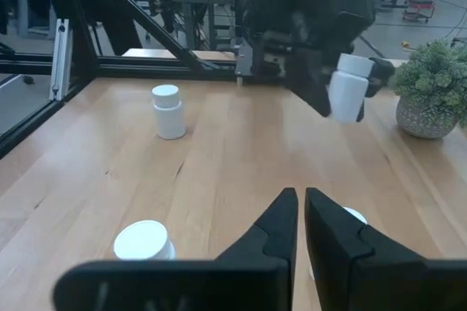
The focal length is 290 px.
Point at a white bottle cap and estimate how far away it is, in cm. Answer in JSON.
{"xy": [142, 243], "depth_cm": 19.8}
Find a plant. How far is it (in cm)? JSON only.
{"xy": [444, 81], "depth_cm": 37.9}
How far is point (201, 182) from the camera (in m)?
0.352
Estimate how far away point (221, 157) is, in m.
0.395
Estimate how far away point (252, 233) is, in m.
0.069
